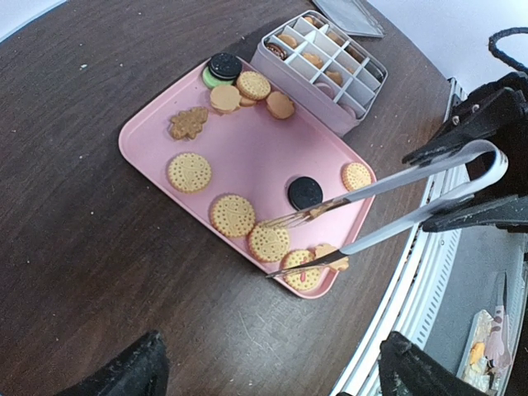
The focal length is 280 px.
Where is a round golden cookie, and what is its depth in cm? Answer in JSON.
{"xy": [190, 172], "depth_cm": 29.4}
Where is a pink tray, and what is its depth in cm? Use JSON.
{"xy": [256, 152], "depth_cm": 34.2}
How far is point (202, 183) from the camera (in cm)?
29.6
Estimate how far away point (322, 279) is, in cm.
32.9
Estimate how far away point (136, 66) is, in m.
0.315
